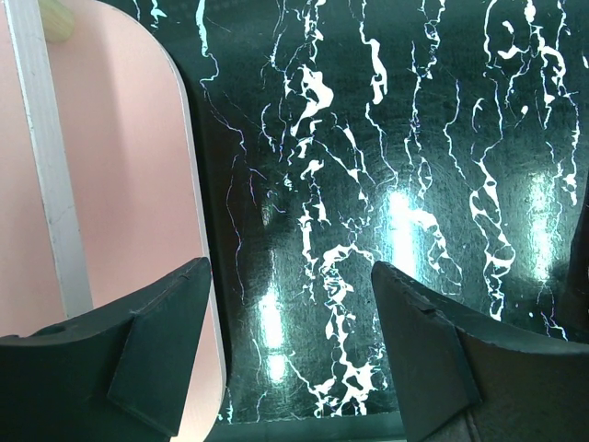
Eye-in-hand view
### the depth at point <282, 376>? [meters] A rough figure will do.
Depth: 0.33 meters.

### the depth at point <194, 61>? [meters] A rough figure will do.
Depth: 0.30 meters.

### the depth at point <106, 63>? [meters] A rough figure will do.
Depth: 0.27 meters.

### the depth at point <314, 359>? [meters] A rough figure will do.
Depth: 0.32 meters.

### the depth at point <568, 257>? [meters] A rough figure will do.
Depth: 0.31 meters.

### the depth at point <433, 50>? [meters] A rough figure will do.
Depth: 0.29 meters.

